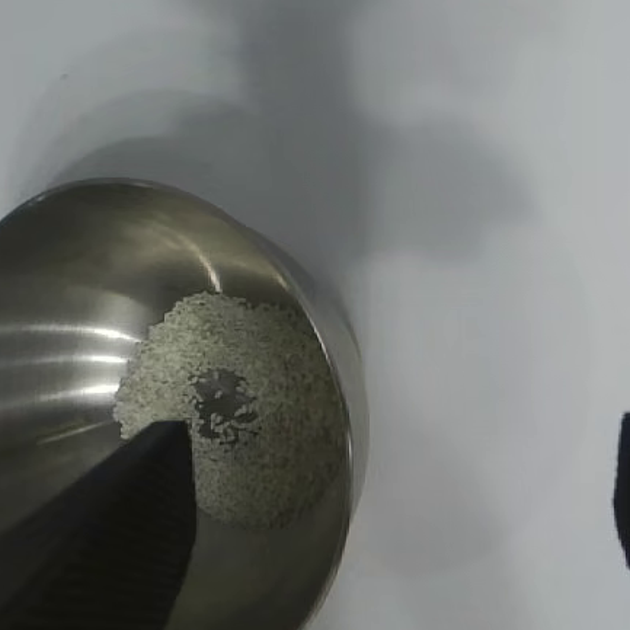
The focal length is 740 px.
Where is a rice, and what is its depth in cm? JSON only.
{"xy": [234, 368], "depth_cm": 36.2}
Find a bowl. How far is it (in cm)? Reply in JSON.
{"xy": [54, 300], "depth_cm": 33.5}
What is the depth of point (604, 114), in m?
0.314
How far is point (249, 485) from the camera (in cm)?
35.8
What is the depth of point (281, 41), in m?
0.357
